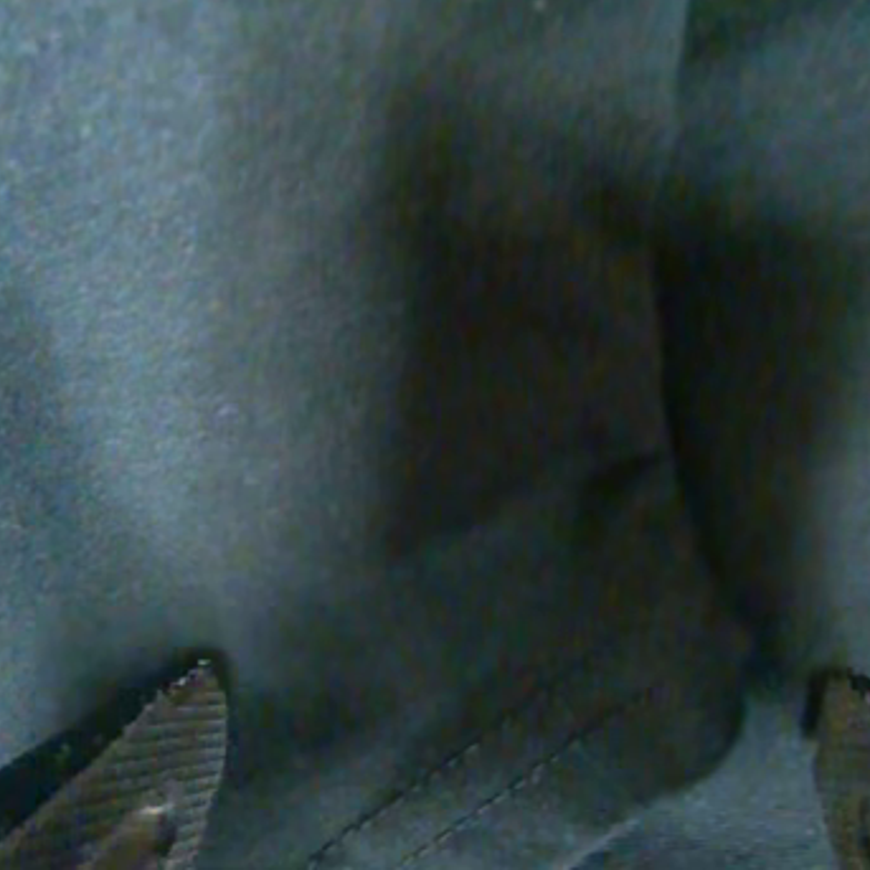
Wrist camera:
Q1. From the camera's view, is the grey garment at (186, 325) to the left of my hand?
A1. yes

Q2. In this image, which way should the gripper move vertically to get closer to the black cloth at (305, 287)? Answer up or down.
A2. up

Q3. What's the sideways direction that gets the gripper in line with the black cloth at (305, 287)?
A3. left

